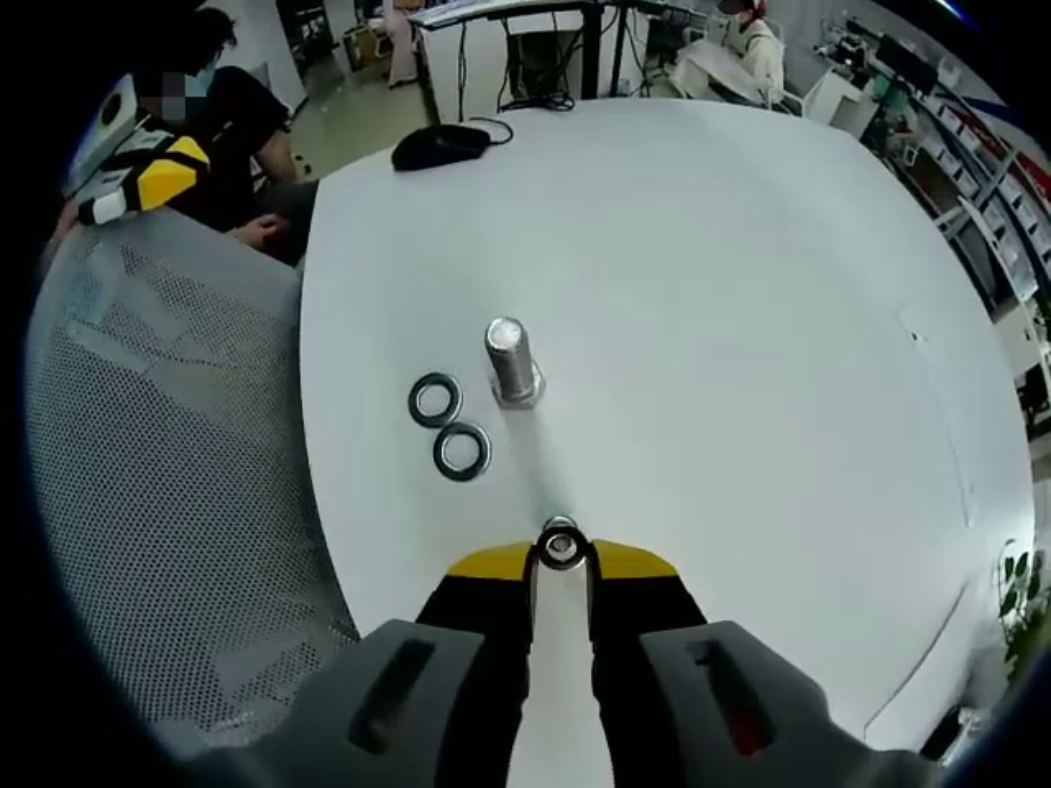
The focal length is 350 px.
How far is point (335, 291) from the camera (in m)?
0.25
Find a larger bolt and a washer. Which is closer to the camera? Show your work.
Larger bolt: pixel (511, 358), depth ≈ 15.4 cm
Washer: pixel (560, 545), depth ≈ 12.1 cm
Compare the depths: 12.1 < 15.4
Closer to the camera: washer
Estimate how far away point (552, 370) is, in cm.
21.9
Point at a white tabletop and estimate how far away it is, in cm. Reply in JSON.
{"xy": [739, 294], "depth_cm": 24.0}
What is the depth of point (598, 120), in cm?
34.0
